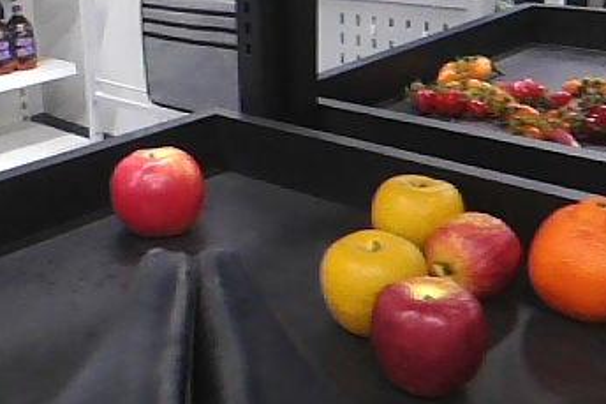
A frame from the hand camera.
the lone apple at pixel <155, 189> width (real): 0.092 metres
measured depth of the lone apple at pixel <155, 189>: 0.849 metres
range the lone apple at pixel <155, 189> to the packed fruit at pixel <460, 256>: 0.290 metres
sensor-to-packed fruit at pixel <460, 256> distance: 0.717 metres
